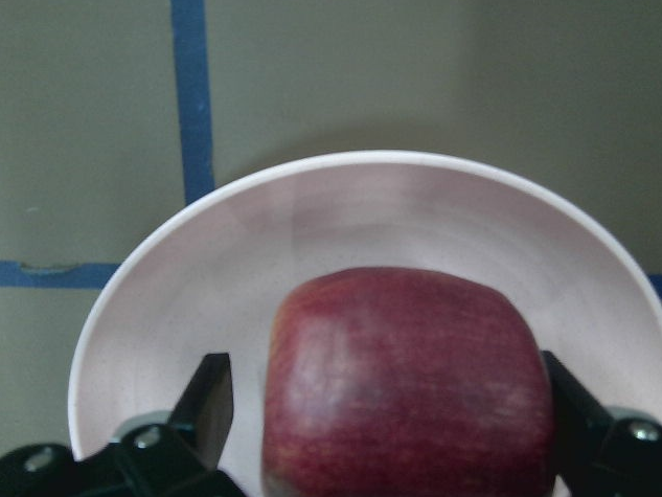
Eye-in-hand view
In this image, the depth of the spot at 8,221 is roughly 16.2 centimetres.
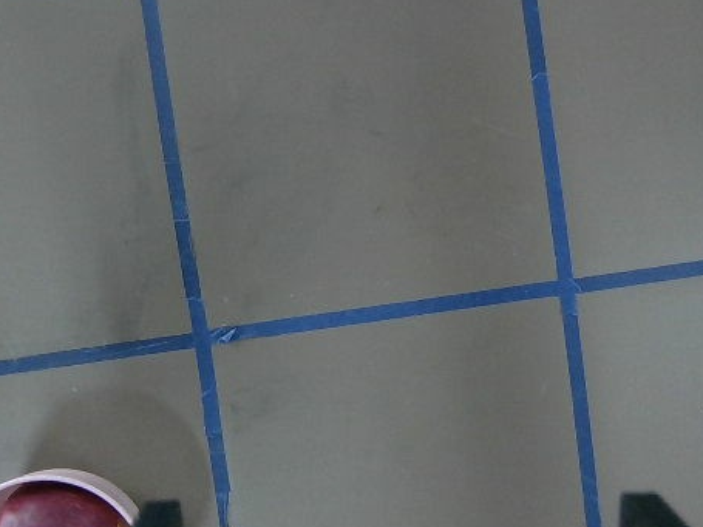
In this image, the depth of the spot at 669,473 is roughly 47.2 centimetres.
